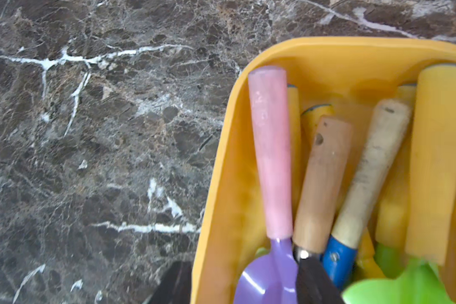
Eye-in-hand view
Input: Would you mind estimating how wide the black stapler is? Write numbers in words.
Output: No black stapler in this image
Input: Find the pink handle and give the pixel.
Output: (269, 156)
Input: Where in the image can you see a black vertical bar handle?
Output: Not visible
